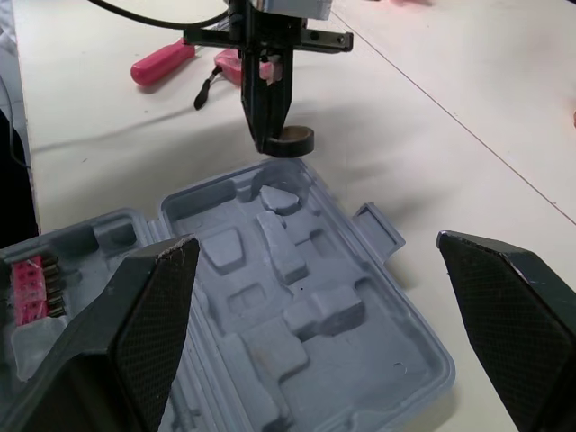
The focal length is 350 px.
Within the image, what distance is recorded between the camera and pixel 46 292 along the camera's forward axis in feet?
0.717

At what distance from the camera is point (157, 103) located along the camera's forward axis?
1.161 feet

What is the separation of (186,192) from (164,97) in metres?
0.153

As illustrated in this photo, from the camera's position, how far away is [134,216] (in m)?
0.245

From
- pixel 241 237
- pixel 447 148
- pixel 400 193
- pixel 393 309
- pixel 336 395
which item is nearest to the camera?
pixel 336 395

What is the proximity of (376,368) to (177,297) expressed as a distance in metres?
0.165

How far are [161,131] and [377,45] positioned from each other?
0.967 feet

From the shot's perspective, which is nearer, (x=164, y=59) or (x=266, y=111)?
(x=266, y=111)

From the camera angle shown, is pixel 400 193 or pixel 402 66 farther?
pixel 402 66

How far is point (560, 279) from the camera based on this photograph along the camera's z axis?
0.068 metres

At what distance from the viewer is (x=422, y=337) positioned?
0.692ft

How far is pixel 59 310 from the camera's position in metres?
0.215

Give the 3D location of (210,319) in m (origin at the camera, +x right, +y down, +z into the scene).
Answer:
(-0.050, 0.063, 0.215)

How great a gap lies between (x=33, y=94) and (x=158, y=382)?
1.320ft

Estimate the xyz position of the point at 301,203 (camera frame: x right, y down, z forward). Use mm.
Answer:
(8, -10, 274)

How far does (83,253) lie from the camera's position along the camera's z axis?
24.4cm

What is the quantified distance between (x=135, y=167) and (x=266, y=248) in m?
0.143

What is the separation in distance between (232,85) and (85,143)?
0.518 ft

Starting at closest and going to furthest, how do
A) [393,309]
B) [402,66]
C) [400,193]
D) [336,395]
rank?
[336,395] < [393,309] < [400,193] < [402,66]

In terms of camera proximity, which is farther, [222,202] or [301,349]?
[222,202]

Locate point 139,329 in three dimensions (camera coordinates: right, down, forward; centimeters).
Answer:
(-2.8, 2.0, 6.3)

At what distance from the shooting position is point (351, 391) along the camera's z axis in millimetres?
201

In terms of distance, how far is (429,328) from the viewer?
0.211m
